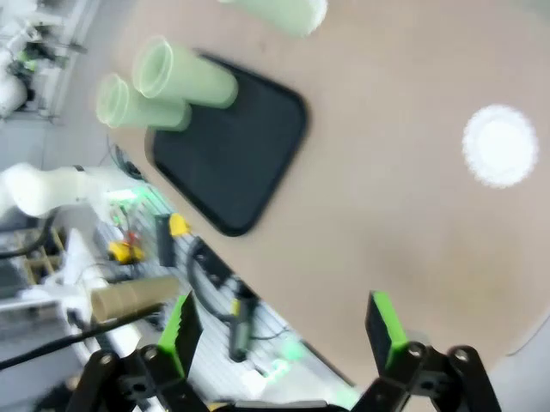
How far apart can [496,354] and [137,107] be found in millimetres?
669

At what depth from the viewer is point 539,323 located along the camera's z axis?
0.29 meters

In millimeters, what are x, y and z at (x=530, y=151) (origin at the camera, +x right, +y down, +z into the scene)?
(306, -77, 287)

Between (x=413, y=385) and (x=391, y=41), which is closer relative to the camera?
(x=413, y=385)

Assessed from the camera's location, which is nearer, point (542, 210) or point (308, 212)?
point (542, 210)

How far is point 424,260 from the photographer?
0.37m

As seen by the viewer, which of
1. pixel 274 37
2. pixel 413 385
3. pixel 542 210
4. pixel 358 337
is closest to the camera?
pixel 413 385

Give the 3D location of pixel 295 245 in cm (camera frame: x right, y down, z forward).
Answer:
(2.4, 4.8, 47.2)

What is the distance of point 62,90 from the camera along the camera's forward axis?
3075mm

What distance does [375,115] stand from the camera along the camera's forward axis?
394 millimetres

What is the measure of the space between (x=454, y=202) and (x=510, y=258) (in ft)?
0.35

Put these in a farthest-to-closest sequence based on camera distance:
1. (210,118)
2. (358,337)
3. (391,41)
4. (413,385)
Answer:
1. (210,118)
2. (358,337)
3. (391,41)
4. (413,385)

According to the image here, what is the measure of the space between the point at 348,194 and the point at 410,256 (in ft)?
0.39

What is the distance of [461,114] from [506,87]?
0.250 feet

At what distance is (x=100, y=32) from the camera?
2533 millimetres

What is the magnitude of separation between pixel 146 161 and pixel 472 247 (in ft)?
2.11

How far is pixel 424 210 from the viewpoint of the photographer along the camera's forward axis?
369mm

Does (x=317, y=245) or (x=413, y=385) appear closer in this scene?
(x=413, y=385)

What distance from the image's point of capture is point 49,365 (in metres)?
1.83

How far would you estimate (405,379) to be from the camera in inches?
3.05

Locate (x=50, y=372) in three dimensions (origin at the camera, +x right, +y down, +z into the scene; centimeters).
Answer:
(-186.9, 129.4, 180.8)

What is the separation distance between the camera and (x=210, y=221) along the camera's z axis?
0.54 metres

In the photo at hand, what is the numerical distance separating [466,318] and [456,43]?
36.3 centimetres
